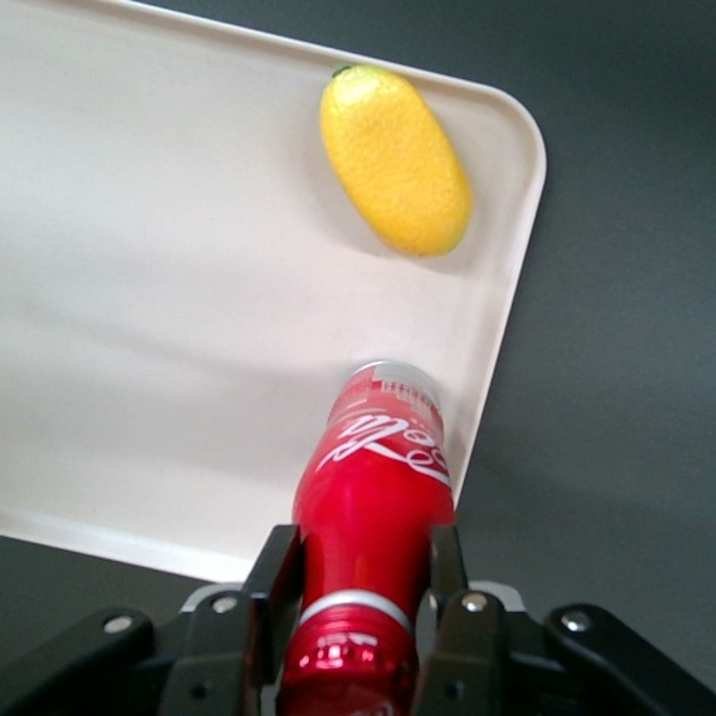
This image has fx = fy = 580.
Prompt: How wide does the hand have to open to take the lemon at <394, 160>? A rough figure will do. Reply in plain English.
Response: About 44mm, judging by the image.

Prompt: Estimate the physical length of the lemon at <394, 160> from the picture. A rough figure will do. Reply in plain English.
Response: Estimated 84mm.

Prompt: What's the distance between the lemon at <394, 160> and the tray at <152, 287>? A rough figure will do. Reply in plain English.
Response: Estimated: 137mm.

